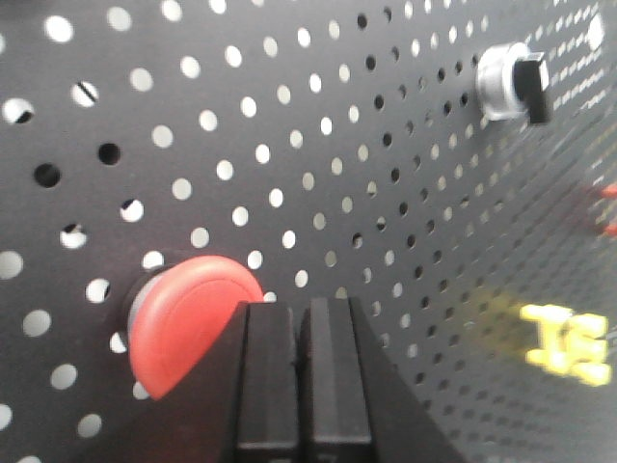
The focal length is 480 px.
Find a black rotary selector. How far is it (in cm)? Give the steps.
Location: (511, 81)
Endpoints: (511, 42), (511, 119)
Apparent size = 119 - 42 = 77 px
True size ≈ 3.8 cm
Distance from the camera = focal length · true size / apparent size = 480 · 3.8 / 77 = 23.7 cm
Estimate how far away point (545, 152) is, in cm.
29.2
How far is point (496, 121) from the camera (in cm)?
25.1
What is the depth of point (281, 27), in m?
0.162
